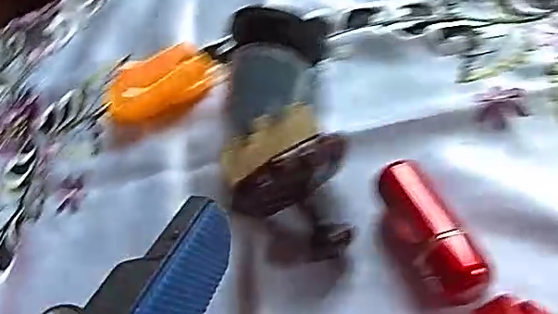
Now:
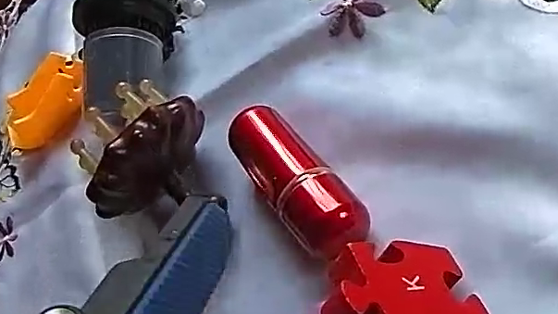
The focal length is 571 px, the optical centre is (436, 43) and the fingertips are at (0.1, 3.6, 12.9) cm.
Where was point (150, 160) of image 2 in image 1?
[302, 180]
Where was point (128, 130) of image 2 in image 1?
[294, 148]
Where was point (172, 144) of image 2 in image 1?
[325, 171]
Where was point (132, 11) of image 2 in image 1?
[294, 39]
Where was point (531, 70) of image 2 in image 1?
out of view
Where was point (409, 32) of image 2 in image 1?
[546, 137]
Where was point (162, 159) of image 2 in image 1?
[310, 181]
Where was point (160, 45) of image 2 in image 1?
[309, 76]
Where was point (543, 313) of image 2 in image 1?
out of view
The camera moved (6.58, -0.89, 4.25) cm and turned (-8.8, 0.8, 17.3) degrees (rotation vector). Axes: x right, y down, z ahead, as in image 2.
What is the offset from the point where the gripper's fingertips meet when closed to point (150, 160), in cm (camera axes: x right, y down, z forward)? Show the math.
Match in image 1: (302, 180)
Lens distortion: too large to triangulate
Estimated depth ≈ 19.6 cm
Right of the camera ≈ -11.0 cm
Down from the camera ≈ 4.5 cm
From the fingertips = (right, down, depth) − fingertips = (-11.0, 4.5, 19.6) − (0.1, 3.6, 12.9) = (-11.1, 0.9, 6.7) cm
Is that point where the fingertips would close? no
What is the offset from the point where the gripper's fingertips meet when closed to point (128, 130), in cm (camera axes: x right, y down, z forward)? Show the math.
Match in image 1: (294, 148)
Lens distortion: too large to triangulate
Estimated depth ≈ 19.1 cm
Right of the camera ≈ -11.6 cm
Down from the camera ≈ 3.3 cm
From the fingertips = (right, down, depth) − fingertips = (-11.6, 3.3, 19.1) − (0.1, 3.6, 12.9) = (-11.7, -0.3, 6.2) cm
Is that point where the fingertips would close? no
